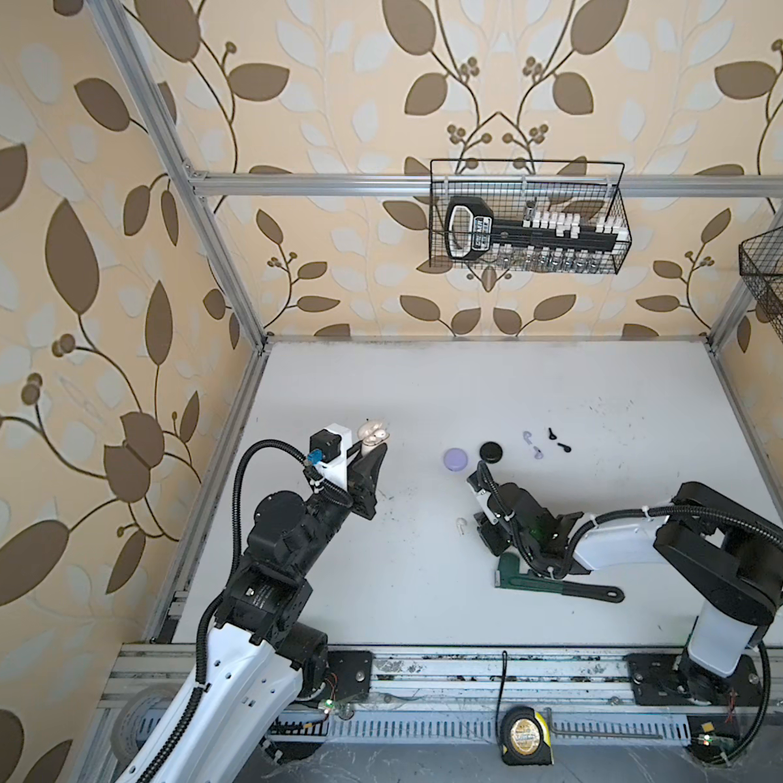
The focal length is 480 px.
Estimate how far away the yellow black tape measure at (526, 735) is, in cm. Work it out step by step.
Actual size ~ 7.3 cm
Edge pixels: (500, 735), (552, 735)
Size in pixels = 552 - 500 = 52 px
Distance = focal length * actual size / size in pixels = 480 * 7.3 / 52 = 67.4 cm
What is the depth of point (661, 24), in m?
0.751
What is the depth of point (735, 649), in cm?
56.8
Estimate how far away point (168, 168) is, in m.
0.895
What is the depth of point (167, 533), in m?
0.902
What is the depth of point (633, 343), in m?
1.230
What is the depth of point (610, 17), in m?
0.746
